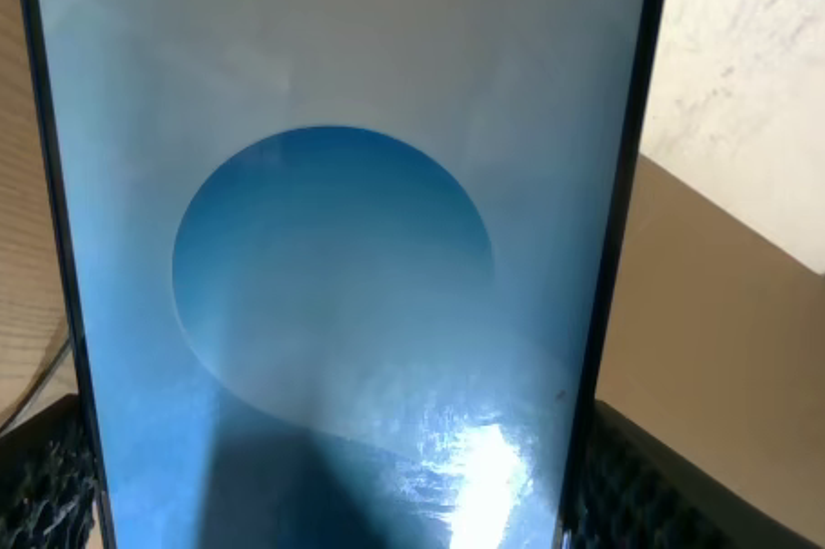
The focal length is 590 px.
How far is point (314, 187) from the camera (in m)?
0.075
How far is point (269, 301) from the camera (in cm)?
8.0
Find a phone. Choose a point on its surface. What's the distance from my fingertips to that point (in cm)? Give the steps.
Where the fingertips would meet: pixel (333, 431), depth ≈ 9.5 cm
Phone: pixel (341, 71), depth ≈ 7.1 cm
Ahead = object depth − fingertip depth = 7.1 − 9.5 = -2.4 cm
Right of the fingertips ≈ 0.1 cm
Down from the fingertips ≈ -5.2 cm
Total distance = √(ahead² + right² + down²) = √((-2.4)² + 0.1² + (-5.2)²) = 5.7 cm
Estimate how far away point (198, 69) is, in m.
0.071
